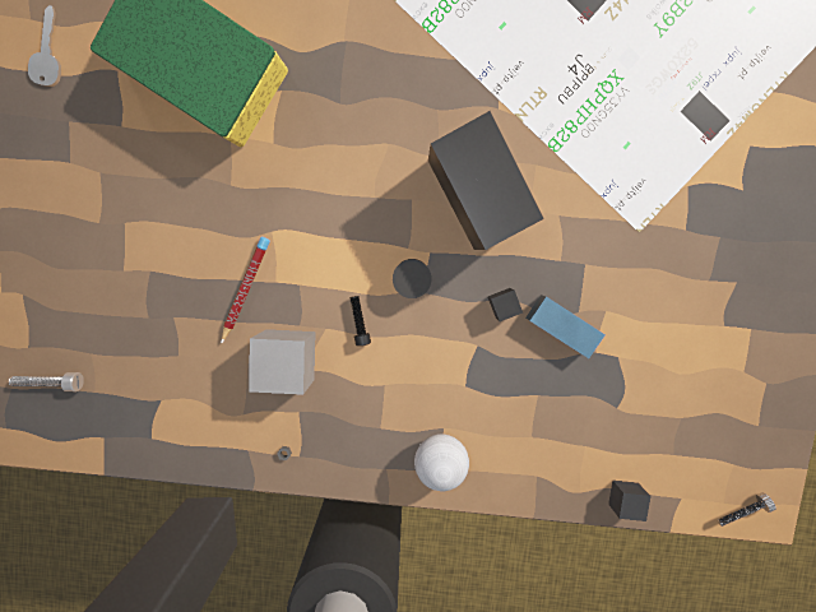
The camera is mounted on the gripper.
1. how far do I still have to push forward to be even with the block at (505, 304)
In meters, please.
About 0.278 meters.
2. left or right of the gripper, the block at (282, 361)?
left
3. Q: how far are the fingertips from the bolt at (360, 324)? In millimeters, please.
Estimated at 293 millimeters.
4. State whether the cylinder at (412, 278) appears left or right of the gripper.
Left, I think.
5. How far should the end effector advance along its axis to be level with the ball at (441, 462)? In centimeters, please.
25.0 centimeters.
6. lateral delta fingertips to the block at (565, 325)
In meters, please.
0.092 meters right, roughly.
